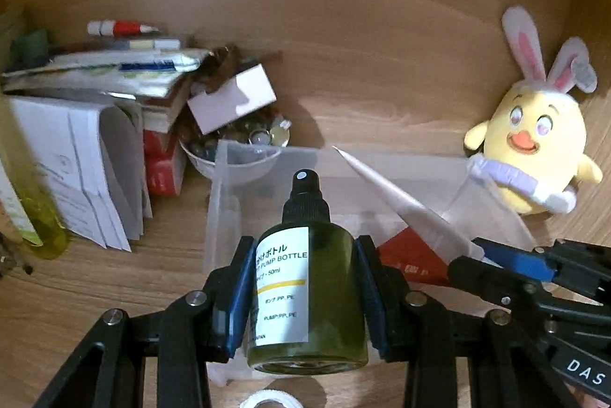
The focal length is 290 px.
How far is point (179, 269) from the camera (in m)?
0.21
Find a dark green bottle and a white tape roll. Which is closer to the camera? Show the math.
Dark green bottle: at (305, 318), depth ≈ 7.7 cm
White tape roll: at (290, 402), depth ≈ 12.6 cm
Depths: 7.7 < 12.6
Closer: dark green bottle
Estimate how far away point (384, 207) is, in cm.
28.9
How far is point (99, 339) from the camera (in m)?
0.05
